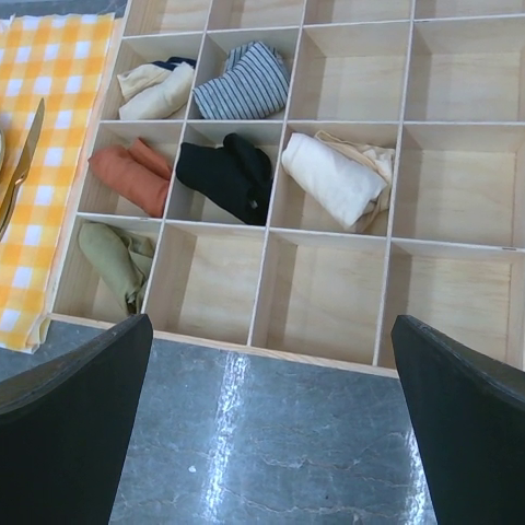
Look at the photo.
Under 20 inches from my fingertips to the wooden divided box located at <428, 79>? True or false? true
